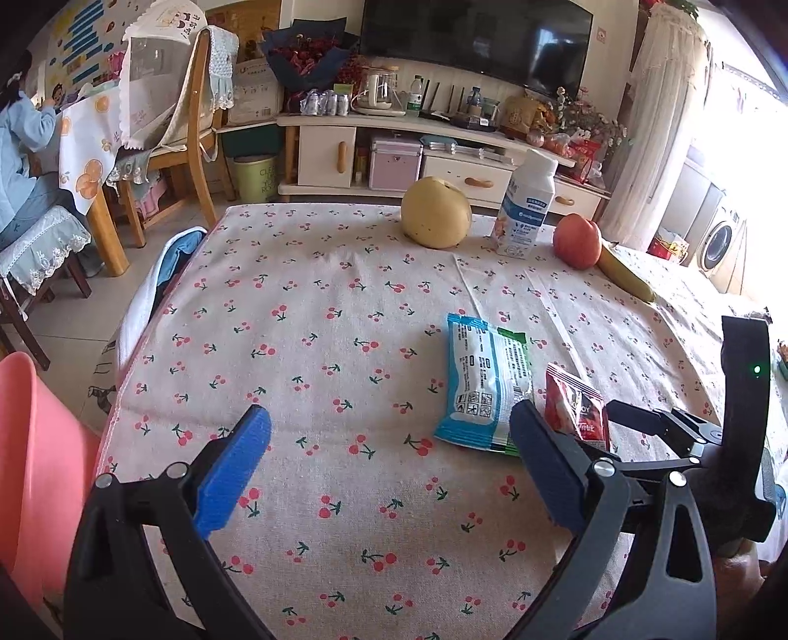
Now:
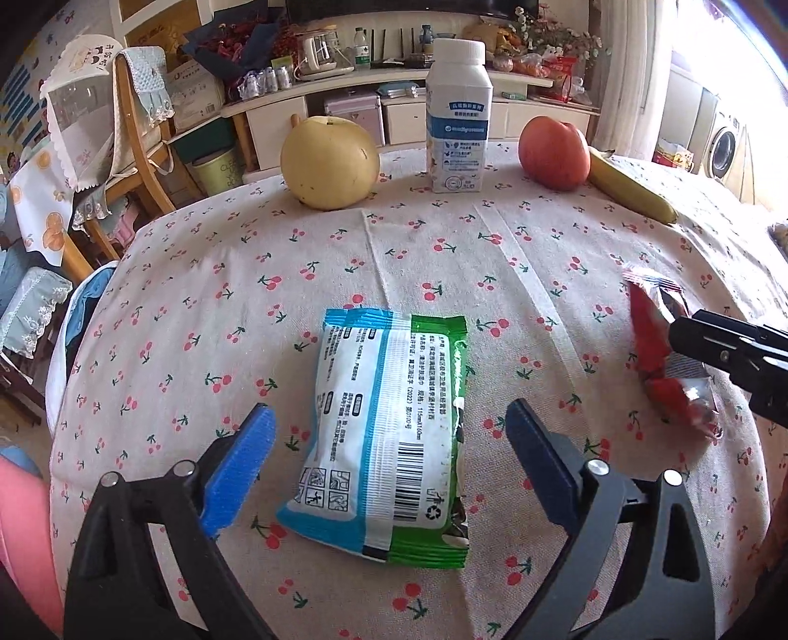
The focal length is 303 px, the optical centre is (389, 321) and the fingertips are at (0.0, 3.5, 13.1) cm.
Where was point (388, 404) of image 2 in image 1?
[501, 366]
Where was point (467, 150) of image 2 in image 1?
[527, 231]
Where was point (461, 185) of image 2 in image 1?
[516, 253]
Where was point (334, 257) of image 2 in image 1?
[440, 282]
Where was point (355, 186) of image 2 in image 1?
[456, 238]
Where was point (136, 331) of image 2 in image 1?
[262, 293]
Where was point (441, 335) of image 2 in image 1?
[515, 340]
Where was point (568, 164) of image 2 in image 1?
[586, 252]
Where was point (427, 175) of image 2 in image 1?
[492, 239]
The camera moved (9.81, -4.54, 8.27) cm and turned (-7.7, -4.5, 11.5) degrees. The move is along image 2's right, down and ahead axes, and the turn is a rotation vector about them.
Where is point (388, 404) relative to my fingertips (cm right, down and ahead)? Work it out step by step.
Same point in image 1: (501, 366)
Lens distortion: too large to triangulate
Depth by eye ≈ 11.5 cm
Right of the camera = (x - centre x) * depth / focal length = (388 - 389) * 11.5 / 303 = 0.0 cm
Down from the camera = (y - centre y) * depth / focal length = (404 - 321) * 11.5 / 303 = 3.2 cm
From the fingertips = (right, down, depth) - fingertips = (0.0, 3.2, 11.5) - (0.0, 3.5, 13.1) = (0.0, -0.3, -1.6) cm
Would closing now pinch that exact spot? yes
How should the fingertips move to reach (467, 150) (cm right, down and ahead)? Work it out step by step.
Same point in image 1: (527, 231)
Lens distortion: too large to triangulate
Depth by eye ≈ 20.8 cm
Right of the camera ≈ 6.2 cm
Down from the camera ≈ -13.6 cm
From the fingertips = (right, down, depth) - fingertips = (6.2, -13.6, 20.8) - (0.0, 3.5, 13.1) = (6.2, -17.1, 7.7) cm
Would closing now pinch that exact spot? no
